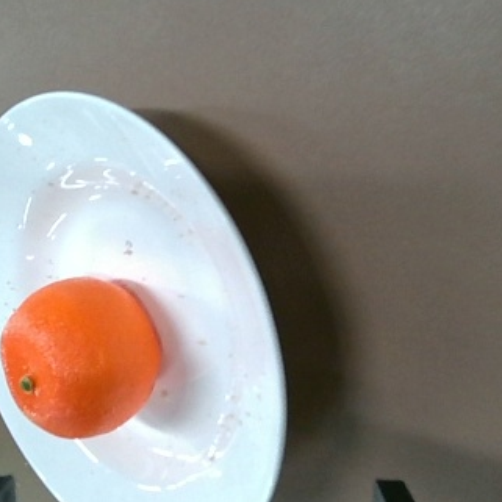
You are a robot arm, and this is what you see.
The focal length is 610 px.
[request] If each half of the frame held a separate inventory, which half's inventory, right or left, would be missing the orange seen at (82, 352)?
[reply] right
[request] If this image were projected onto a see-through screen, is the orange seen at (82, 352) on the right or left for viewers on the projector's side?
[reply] left
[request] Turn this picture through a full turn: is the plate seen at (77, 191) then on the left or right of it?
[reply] left
